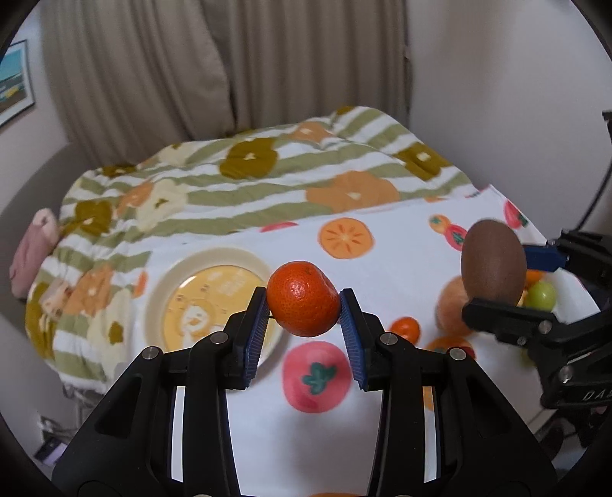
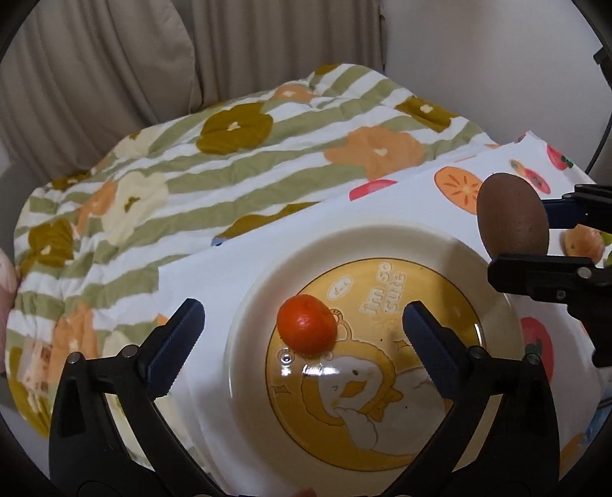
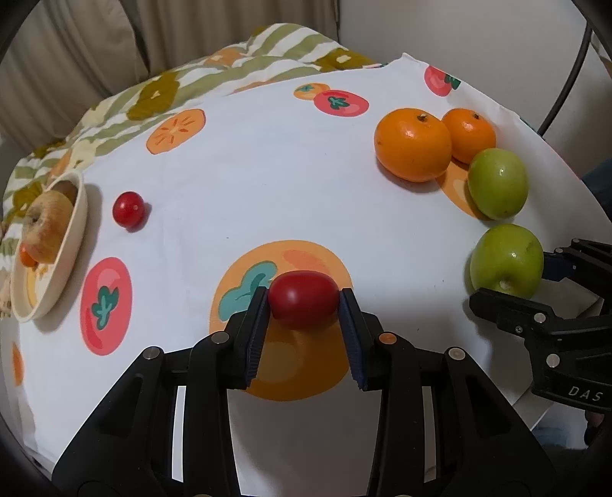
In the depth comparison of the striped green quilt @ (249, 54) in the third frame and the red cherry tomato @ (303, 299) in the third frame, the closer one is the red cherry tomato.
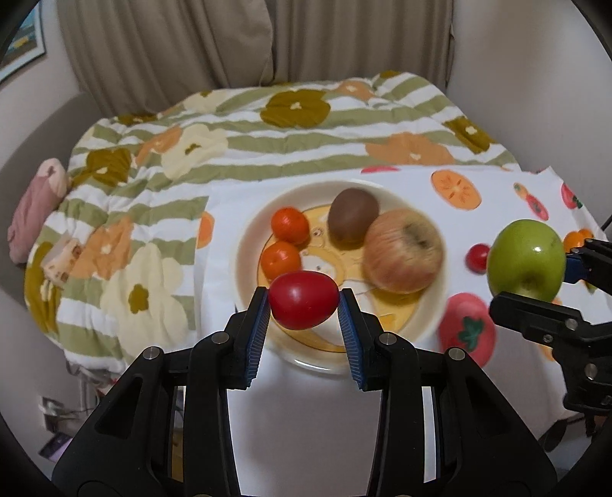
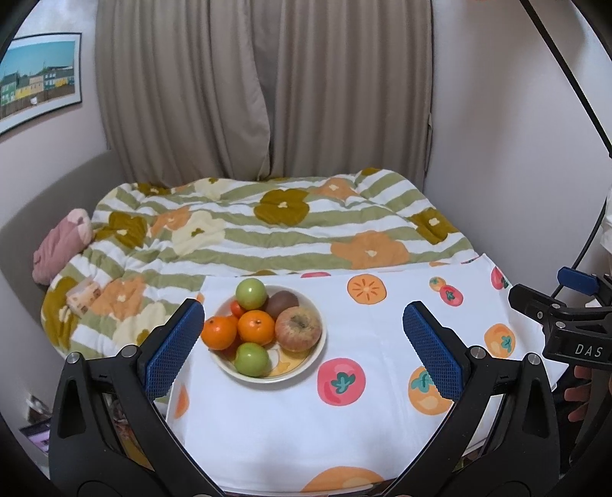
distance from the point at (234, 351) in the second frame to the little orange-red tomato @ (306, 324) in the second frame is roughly 5 cm
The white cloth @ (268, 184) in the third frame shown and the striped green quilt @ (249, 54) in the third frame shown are 101 cm apart.
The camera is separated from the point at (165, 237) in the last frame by 91 cm.
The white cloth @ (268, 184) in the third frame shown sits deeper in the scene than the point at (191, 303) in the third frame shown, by 4 cm.
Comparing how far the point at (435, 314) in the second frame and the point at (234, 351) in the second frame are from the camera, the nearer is the point at (234, 351) in the second frame.
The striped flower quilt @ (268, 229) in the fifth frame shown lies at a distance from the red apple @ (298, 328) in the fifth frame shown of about 68 cm.
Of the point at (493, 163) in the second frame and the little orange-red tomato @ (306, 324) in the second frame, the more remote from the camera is the point at (493, 163) in the second frame.
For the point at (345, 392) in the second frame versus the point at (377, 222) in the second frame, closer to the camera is the point at (345, 392) in the second frame.
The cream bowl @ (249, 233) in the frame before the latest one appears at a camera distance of 22 cm.
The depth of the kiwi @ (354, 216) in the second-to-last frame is 22 cm.
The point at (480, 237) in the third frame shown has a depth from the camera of 14 cm.
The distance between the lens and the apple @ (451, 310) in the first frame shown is 20 cm.
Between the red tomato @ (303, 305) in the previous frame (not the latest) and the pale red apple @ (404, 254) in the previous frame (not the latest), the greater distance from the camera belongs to the pale red apple.
